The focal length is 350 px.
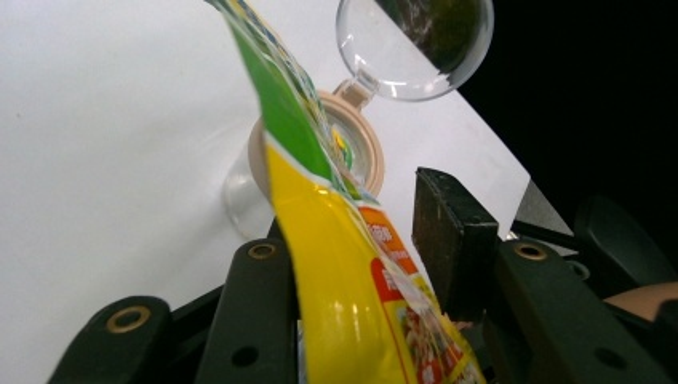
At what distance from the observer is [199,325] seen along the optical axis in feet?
0.223

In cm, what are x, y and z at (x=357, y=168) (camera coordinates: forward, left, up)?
(21.6, -1.1, 1.5)

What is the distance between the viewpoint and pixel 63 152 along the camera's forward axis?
0.214m

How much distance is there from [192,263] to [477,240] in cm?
20.4

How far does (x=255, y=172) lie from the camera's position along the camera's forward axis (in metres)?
0.185

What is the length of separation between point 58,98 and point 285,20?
20.4 cm

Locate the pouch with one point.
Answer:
[344, 264]

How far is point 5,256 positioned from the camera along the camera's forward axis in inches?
7.33

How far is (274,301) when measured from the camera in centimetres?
6.0

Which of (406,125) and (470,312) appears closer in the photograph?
(470,312)

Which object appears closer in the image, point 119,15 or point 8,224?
point 8,224

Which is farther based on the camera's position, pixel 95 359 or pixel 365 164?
pixel 365 164

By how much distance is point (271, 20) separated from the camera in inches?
12.99

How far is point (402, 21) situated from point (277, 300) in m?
0.176

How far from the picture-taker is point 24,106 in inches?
8.37

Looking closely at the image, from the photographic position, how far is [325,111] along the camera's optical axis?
8.28 inches

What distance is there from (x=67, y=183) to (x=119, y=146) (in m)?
0.037

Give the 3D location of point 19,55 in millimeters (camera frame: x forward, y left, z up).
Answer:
(221, 204, 88)
